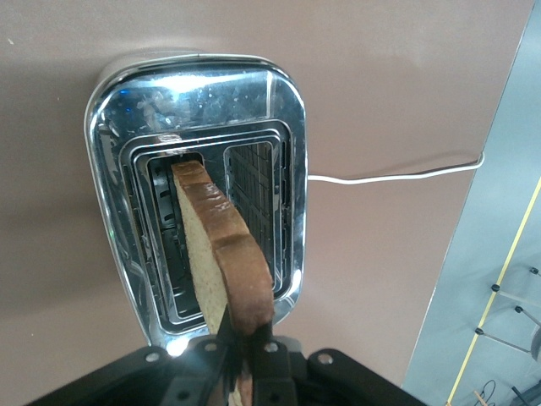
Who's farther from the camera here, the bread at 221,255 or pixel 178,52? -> pixel 178,52
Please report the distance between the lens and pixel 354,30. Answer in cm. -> 43.1
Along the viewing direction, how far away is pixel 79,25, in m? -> 0.310
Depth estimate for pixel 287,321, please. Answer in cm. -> 60.8
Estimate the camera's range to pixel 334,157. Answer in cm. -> 50.0
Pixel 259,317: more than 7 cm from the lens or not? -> yep
